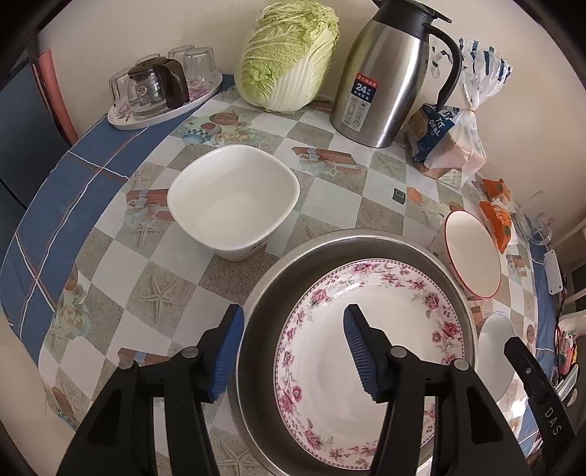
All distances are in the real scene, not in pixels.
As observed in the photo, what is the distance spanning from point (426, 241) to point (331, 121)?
26.1 centimetres

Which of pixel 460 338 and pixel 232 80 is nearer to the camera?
pixel 460 338

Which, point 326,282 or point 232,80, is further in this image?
point 232,80

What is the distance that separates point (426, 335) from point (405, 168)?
0.271m

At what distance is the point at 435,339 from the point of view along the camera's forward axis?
0.577ft

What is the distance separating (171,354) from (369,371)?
0.602ft

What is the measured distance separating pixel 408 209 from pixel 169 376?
32.0 cm

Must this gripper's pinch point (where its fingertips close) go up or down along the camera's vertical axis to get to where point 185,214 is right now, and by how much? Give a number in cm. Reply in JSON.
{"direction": "up", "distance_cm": 6.8}

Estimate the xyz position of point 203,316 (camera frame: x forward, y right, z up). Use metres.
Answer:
(0.196, -0.084, -0.061)

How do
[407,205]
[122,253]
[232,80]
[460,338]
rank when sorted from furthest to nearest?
1. [232,80]
2. [407,205]
3. [122,253]
4. [460,338]

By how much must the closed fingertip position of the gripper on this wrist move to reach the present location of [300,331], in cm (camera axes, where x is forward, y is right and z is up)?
(3.0, 0.7, -2.5)

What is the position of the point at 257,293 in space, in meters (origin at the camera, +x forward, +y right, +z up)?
(0.152, -0.024, -0.029)

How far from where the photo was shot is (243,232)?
0.768 feet

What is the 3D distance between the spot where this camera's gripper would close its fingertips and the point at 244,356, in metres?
0.046

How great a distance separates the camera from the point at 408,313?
0.623ft

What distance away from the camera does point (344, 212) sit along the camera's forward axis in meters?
0.266

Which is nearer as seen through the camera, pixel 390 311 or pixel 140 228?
pixel 390 311

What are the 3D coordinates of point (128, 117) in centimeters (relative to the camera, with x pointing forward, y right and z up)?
(31.6, -34.6, 28.3)

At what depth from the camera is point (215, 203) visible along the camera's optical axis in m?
0.243

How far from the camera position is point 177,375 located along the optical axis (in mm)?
62

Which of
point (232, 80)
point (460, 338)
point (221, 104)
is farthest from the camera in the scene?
point (232, 80)

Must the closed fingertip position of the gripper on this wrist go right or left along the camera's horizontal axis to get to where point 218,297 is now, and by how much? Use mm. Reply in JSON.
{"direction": "left", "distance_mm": 71}

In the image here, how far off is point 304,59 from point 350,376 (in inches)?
15.02

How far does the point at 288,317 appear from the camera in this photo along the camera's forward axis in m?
0.149

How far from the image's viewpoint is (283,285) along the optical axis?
16.1 cm

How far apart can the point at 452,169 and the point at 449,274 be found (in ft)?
0.709

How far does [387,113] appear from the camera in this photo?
27.5 centimetres
